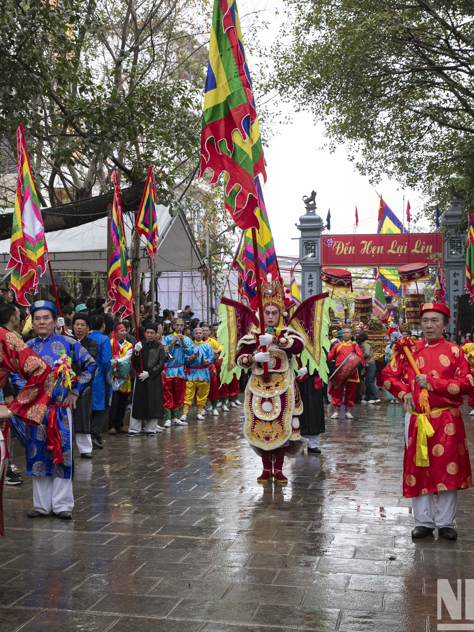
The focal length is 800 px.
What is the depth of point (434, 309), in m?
6.133
